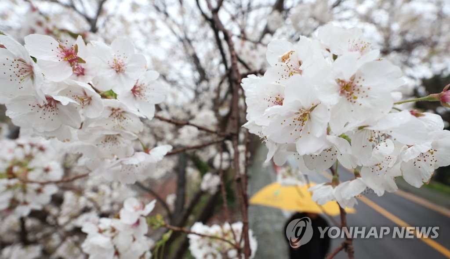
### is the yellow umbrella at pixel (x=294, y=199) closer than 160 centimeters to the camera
no

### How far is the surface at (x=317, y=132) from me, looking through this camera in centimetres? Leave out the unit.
51.1

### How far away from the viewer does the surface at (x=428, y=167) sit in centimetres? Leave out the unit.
59.0

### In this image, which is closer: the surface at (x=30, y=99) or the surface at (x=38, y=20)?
surface at (x=30, y=99)

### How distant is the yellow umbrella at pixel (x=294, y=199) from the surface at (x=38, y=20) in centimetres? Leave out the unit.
245.4

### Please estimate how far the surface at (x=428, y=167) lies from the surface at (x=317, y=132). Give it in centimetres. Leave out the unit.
28.4

